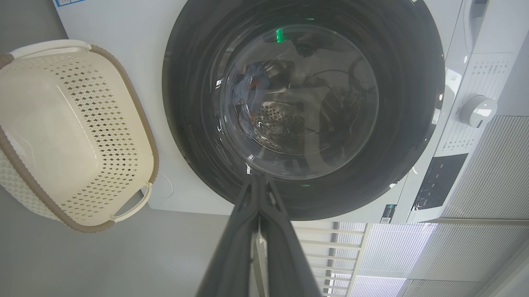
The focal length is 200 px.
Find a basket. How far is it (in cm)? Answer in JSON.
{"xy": [79, 155], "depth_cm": 43.6}
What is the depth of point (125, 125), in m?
0.45
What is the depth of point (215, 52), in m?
0.34
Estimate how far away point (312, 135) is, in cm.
43.6
